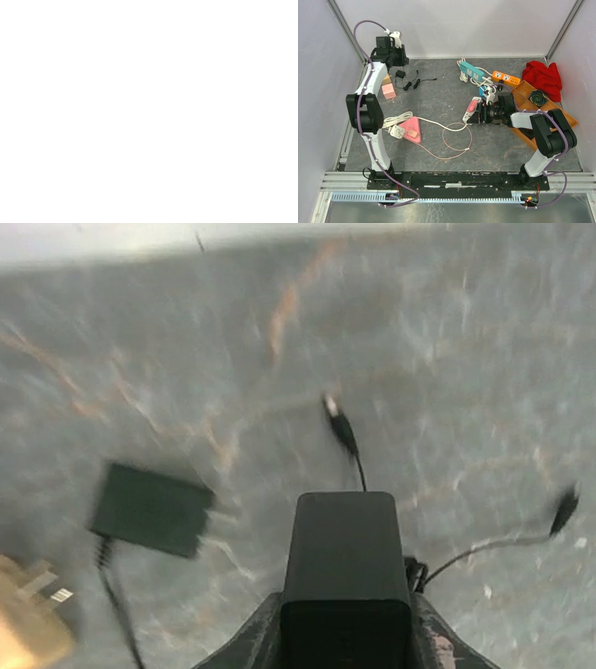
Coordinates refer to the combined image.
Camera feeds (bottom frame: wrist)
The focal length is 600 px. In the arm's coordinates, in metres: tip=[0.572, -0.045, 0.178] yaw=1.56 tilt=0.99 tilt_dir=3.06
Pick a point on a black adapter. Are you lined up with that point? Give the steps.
Black adapter: at (343, 558)
Where the gripper would land if lowered straight down: (347, 603)
Error right in the image ≈ -0.002 m
Error up in the image ≈ 0.010 m
Image right, in the arm's axes = (cos(yaw), sin(yaw)) = (cos(1.56), sin(1.56)) = (0.011, 1.000)
Image up, in the arm's axes = (-sin(yaw), cos(yaw)) = (-1.000, 0.011)
Move = error right × image right + error up × image up = -0.002 × (0.011, 1.000) + 0.010 × (-1.000, 0.011) = (-0.010, -0.002) m
New position = tip + move = (0.572, -0.045) + (-0.010, -0.002) = (0.562, -0.047) m
Distance to move = √((-0.010)² + (-0.002)²) = 0.010 m
Lined up (within 0.02 m)? 0.010 < 0.02, so yes
